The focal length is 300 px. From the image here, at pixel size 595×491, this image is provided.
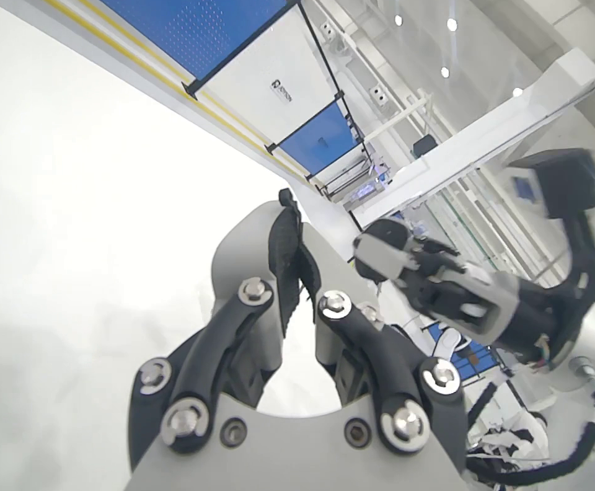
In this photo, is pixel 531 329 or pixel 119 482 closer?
pixel 119 482

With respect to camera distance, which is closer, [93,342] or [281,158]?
[93,342]

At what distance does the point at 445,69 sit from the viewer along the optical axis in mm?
5534

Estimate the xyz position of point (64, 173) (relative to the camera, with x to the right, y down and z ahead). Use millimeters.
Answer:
(-202, -62, 244)

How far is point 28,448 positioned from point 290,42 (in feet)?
9.310

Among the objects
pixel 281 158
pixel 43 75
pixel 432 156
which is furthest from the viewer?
pixel 432 156

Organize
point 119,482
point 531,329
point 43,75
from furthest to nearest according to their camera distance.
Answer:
1. point 43,75
2. point 531,329
3. point 119,482

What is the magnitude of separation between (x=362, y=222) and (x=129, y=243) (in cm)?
664.5

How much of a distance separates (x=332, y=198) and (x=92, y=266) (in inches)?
229.16

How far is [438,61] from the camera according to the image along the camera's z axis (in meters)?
5.583

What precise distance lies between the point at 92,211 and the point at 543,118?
18.609 ft

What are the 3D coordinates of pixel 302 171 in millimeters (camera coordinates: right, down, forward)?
(89, -1163, 4589)

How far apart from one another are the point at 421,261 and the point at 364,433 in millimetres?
177

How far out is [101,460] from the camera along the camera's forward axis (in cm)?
16.9

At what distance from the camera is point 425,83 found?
5.934 m

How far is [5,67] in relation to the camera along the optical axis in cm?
23.7

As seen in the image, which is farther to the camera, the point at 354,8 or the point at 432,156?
the point at 354,8

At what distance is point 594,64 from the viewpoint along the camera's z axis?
373.3 cm

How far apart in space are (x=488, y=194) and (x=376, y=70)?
3.492 meters

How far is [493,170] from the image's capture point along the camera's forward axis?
5.782 meters

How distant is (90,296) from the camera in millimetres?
212

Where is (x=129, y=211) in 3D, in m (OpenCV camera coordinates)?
(-0.167, -0.033, 0.288)

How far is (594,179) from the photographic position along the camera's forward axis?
0.484 ft
